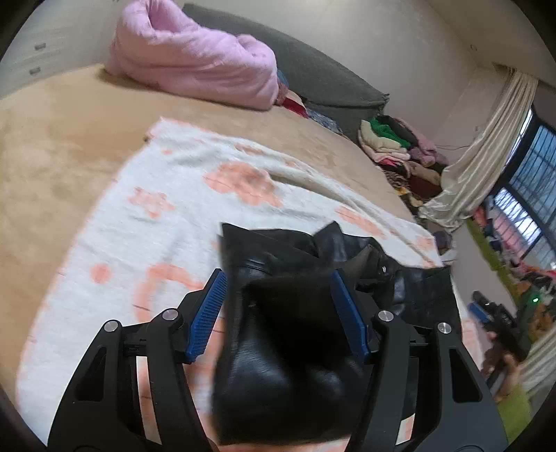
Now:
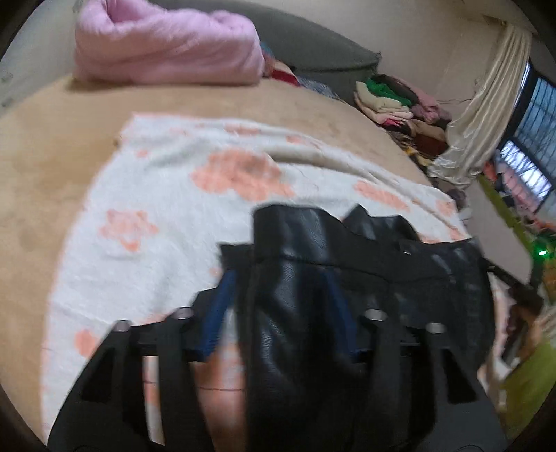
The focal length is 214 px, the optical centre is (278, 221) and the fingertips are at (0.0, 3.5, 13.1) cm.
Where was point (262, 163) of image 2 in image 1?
[261, 177]
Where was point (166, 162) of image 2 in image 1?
[185, 162]
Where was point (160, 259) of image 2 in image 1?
[174, 227]
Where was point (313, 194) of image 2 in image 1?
[298, 208]
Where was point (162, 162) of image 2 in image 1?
[182, 161]
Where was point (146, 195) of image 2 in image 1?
[167, 183]
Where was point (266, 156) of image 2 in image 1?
[264, 173]
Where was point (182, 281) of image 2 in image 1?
[188, 245]
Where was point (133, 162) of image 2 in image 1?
[159, 156]
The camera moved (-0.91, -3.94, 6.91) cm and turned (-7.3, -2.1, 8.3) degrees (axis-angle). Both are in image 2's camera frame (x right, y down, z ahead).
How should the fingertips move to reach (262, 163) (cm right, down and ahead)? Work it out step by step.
In image 1: (261, 177)
Lens distortion: too large to triangulate
Estimated depth ≈ 30.4 cm
Right of the camera ≈ -2.3 cm
Down from the camera ≈ -8.4 cm
From the fingertips = (right, down, depth) - fingertips = (-2.3, -8.4, 30.4) - (0.0, 3.5, 13.1) = (-2.3, -11.9, 17.3) cm
Would the fingertips close on that exact spot? no
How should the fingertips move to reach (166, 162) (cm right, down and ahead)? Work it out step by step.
In image 1: (185, 162)
Lens distortion: too large to triangulate
Estimated depth ≈ 25.6 cm
Right of the camera ≈ -15.3 cm
Down from the camera ≈ -8.0 cm
From the fingertips = (right, down, depth) - fingertips = (-15.3, -8.0, 25.6) - (0.0, 3.5, 13.1) = (-15.3, -11.5, 12.5) cm
Would the fingertips close on that exact spot? no
